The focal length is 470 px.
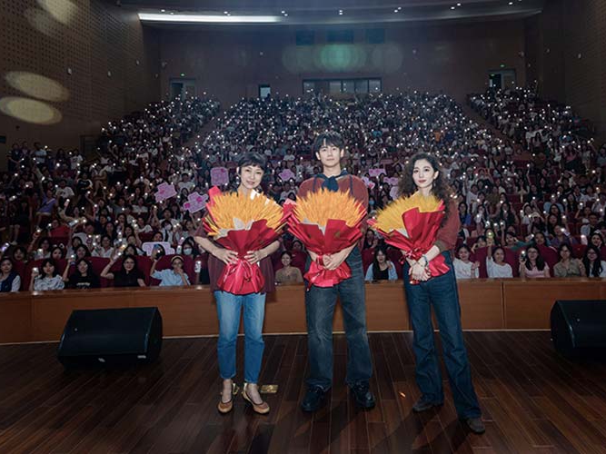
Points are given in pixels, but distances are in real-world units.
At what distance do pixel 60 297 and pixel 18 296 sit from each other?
38 cm

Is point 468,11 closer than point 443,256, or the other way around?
point 443,256

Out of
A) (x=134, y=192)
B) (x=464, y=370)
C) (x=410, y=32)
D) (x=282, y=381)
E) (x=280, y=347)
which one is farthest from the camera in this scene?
(x=410, y=32)

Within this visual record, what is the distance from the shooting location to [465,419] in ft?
8.14

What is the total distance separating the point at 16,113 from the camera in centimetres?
1304

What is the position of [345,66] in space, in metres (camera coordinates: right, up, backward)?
(2.21, 8.17, -23.60)

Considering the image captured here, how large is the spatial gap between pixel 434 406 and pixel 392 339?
1550 mm

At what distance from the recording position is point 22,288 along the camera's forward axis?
18.0 ft

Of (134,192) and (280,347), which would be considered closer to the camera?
(280,347)

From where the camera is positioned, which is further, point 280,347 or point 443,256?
point 280,347

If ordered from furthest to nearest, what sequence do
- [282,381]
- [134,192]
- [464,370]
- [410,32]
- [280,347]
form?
[410,32], [134,192], [280,347], [282,381], [464,370]

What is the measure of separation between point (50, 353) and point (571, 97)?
63.8ft

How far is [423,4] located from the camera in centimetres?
1864

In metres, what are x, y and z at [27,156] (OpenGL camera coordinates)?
(-6.44, 1.66, -11.34)

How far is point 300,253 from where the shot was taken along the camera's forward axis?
5794 mm

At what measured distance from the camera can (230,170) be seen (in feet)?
36.5

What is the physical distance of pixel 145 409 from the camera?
289 centimetres

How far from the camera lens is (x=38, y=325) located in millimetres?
4542

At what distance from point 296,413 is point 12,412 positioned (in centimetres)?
173

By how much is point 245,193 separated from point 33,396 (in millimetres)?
2039

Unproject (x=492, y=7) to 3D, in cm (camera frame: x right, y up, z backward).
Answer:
(790, 912, -1888)

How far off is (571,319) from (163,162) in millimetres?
11464

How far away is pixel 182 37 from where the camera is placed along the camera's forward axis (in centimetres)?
2310
